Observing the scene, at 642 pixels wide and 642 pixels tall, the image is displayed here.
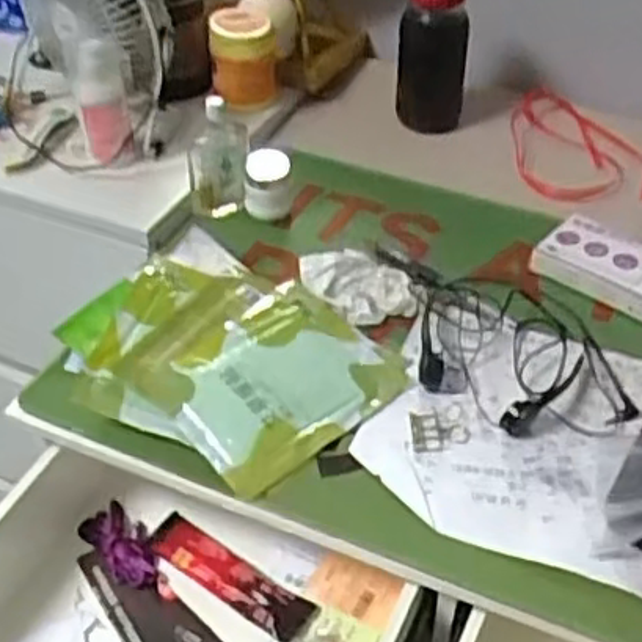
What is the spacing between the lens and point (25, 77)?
105.7cm

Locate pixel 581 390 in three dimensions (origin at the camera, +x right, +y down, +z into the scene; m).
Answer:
(0.194, 0.052, 0.694)

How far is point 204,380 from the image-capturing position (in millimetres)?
666

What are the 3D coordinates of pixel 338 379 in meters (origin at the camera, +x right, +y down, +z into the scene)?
(0.013, 0.043, 0.687)

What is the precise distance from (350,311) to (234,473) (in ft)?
0.602

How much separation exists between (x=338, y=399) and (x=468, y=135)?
1.428 ft

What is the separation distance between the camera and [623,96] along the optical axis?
103.5 cm

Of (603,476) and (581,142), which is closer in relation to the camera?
(603,476)

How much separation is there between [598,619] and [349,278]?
1.097ft

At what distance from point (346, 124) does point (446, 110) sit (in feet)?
0.400

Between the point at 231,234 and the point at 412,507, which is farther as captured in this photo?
the point at 231,234

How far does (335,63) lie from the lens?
99.7 cm

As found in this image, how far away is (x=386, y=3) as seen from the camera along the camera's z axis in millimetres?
1049

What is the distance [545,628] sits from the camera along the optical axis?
0.557m

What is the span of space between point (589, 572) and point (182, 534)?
0.318 meters

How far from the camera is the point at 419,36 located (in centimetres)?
94.5

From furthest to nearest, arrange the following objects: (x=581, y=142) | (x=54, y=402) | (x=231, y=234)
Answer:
(x=581, y=142)
(x=231, y=234)
(x=54, y=402)

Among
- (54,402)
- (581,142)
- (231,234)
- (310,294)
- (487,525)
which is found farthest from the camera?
(581,142)

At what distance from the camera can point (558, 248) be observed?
778 millimetres

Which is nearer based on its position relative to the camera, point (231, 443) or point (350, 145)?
point (231, 443)

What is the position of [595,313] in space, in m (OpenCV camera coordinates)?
(0.222, -0.006, 0.756)

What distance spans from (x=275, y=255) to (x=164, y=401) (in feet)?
0.678

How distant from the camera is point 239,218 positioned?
2.816ft
